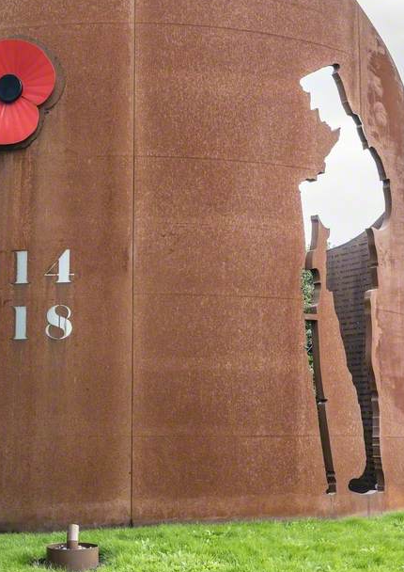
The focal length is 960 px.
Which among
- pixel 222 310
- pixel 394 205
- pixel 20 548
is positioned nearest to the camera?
pixel 20 548

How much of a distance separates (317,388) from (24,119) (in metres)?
5.46

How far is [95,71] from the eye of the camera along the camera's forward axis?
1302 cm

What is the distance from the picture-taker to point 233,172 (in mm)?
13189

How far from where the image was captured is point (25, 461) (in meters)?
12.3

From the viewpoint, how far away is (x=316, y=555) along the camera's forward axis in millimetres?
10493

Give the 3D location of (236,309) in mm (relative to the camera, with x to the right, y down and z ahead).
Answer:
(459, 324, 12979)

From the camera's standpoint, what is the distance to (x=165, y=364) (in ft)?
41.3

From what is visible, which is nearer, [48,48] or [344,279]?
[48,48]

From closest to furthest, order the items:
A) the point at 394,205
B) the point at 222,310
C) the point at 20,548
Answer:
the point at 20,548 → the point at 222,310 → the point at 394,205

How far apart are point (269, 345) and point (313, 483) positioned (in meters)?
1.98

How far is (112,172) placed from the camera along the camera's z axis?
42.1ft

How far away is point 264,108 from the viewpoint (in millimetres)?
13507

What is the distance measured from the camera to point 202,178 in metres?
13.0

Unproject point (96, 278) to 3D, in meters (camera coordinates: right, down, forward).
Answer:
(-1.40, -0.09, 12.63)

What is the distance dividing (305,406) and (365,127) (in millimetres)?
4637

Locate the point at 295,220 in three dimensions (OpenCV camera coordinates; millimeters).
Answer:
(1303, -913, 13535)

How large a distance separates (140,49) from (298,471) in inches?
241

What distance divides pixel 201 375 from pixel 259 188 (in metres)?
2.73

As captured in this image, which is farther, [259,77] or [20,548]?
[259,77]

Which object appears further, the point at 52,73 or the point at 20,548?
the point at 52,73

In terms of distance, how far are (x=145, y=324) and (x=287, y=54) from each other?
4482 millimetres

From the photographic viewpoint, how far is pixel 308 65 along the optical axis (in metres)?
14.0
